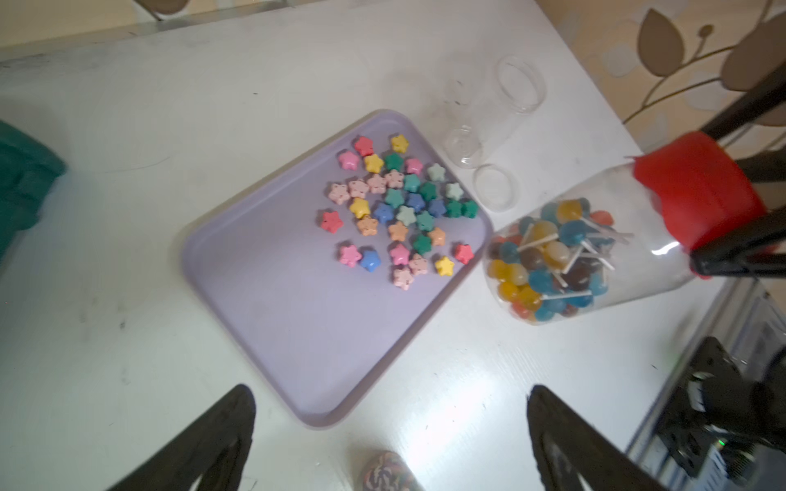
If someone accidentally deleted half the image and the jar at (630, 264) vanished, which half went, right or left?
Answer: right
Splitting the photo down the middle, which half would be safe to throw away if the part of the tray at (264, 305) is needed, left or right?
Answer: right
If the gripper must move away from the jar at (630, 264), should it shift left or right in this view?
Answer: left
